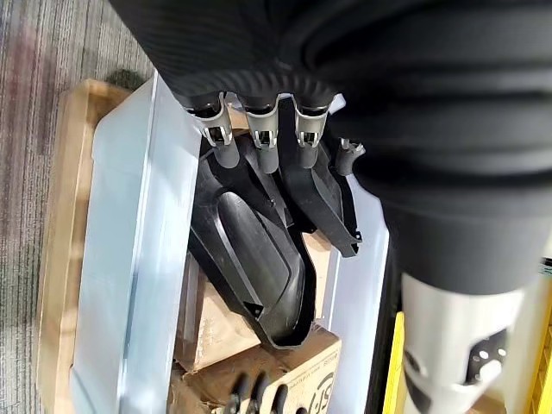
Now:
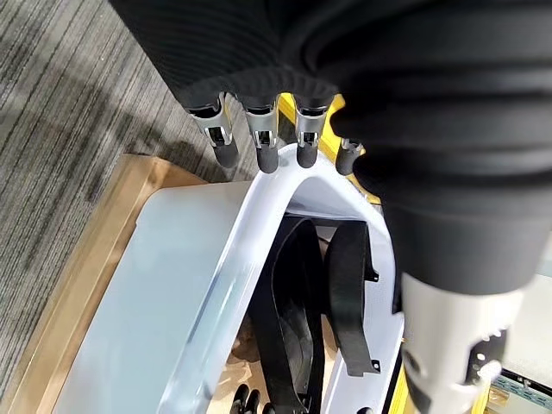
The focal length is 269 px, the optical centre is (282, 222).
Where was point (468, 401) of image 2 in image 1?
on the gripper
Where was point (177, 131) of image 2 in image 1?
[114, 58]
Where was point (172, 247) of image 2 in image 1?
[127, 156]
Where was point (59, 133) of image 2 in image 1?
out of view
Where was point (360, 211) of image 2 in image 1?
hidden
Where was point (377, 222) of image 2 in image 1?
hidden
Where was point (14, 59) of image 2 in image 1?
out of view
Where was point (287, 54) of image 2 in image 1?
on the gripper
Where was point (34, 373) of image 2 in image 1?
[48, 322]
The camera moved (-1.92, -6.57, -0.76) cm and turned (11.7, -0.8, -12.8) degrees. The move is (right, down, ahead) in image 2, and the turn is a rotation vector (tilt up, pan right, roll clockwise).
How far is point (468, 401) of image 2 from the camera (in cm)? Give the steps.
Same point in image 1: it moves with the camera, so can't triangulate
Depth by eye ~ 9.0 cm
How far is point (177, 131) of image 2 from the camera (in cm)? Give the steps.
Same point in image 1: (114, 58)
Lens distortion: small
Without the rotation = (114, 58) rotated by (-11.7, 0.8, 12.8) degrees = (166, 99)
Parallax in y = 99 - 131 = -32 px
Pixels from centre = 99 - 222 = -123 px
Depth = (focal length * move down - pixels from centre * move ahead) / parallax = (269 * (-6.57) - (-123) * (-0.76)) / (-32) = (-1767.33 - 93.48) / (-32) = -1860.81 / (-32) = 58.2 cm
